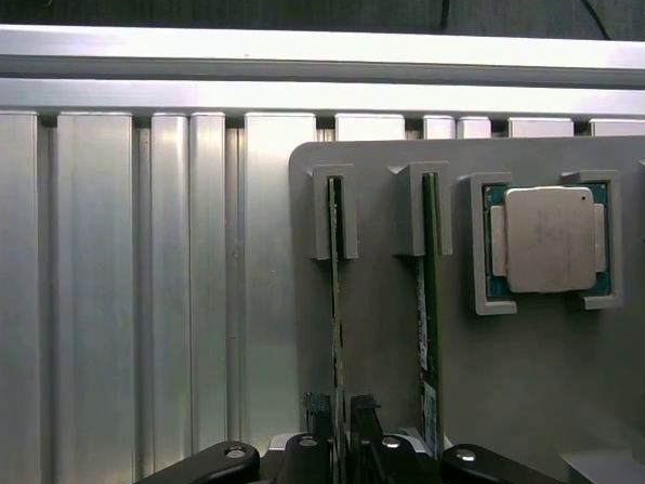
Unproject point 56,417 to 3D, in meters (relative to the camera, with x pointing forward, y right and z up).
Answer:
(0.177, -0.113, -0.075)

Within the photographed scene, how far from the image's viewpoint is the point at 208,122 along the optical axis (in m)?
0.19

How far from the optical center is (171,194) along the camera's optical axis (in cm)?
18.4

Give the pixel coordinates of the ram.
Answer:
(334,310)

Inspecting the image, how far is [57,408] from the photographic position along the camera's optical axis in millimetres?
178

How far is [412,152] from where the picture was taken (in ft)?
0.61

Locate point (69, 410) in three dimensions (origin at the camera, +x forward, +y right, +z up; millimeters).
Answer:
(178, -108, -72)

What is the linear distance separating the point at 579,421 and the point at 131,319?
20.2 centimetres

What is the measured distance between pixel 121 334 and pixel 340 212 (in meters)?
0.11

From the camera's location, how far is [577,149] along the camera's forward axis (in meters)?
0.19

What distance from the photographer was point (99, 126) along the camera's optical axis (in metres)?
0.18

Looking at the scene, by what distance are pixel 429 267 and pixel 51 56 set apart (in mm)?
182

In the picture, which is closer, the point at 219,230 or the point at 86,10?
the point at 219,230

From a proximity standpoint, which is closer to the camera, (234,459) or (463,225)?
(234,459)

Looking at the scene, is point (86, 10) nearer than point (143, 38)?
No

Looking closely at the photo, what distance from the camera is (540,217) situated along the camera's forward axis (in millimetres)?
173

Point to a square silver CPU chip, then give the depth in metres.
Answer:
[548, 239], 0.173 metres

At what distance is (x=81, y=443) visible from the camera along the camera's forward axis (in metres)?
0.18

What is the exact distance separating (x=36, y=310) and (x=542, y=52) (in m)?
0.25

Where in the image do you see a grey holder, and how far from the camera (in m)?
(386,343), 0.181 m
